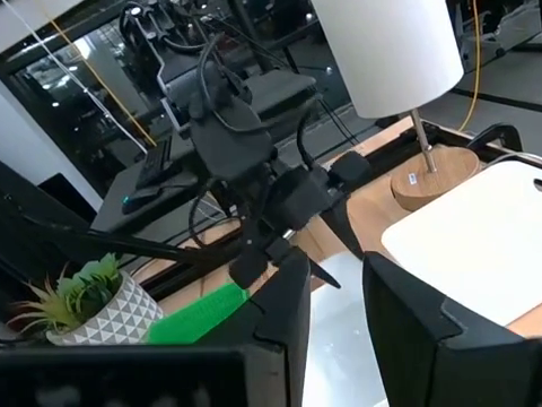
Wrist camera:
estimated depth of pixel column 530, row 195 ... 40.7 cm
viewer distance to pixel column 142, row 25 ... 43.7 cm
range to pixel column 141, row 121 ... 362.3 cm
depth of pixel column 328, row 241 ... 61.0 cm
